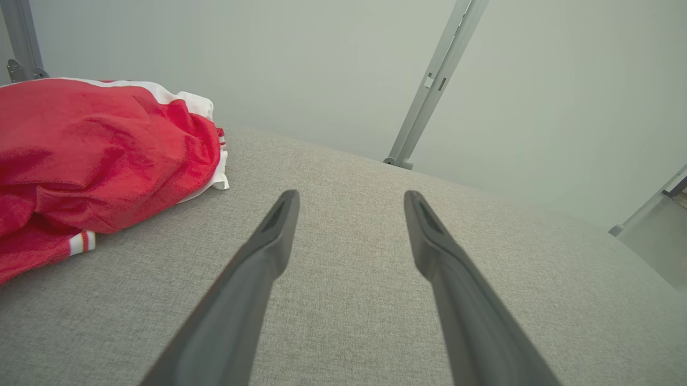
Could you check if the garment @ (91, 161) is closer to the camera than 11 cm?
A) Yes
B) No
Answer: B
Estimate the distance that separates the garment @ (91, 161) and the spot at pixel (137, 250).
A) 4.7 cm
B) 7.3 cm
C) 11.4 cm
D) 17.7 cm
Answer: B
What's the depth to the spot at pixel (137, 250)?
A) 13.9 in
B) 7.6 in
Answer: B
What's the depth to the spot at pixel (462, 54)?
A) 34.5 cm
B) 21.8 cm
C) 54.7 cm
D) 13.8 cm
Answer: C
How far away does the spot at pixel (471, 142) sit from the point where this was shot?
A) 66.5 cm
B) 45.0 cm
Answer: A
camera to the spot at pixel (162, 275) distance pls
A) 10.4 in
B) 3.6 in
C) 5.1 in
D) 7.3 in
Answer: D
